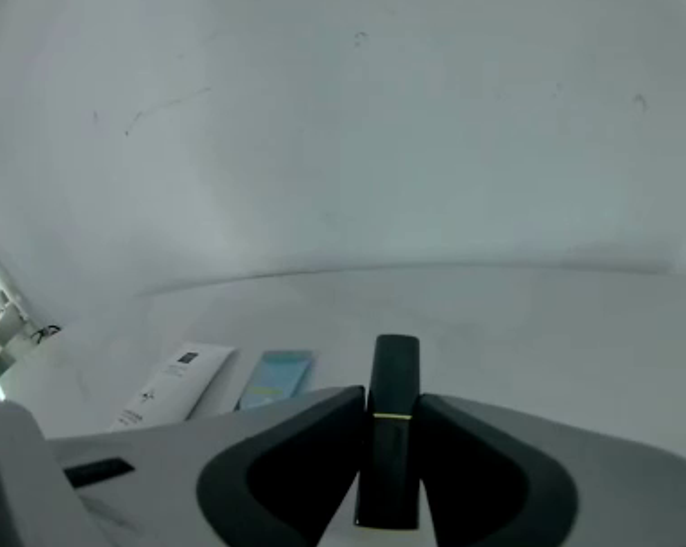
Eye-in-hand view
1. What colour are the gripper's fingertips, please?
Black
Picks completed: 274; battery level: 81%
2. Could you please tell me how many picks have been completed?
274 picks have been completed.
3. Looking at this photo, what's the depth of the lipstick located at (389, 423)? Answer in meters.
0.100 m
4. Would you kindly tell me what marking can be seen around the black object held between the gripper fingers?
It has a thin gold-yellow band around it.
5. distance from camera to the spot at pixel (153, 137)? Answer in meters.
0.226 m
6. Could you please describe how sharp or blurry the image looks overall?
Somewhat soft and blurry
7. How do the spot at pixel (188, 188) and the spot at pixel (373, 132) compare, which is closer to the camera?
The spot at pixel (373, 132)
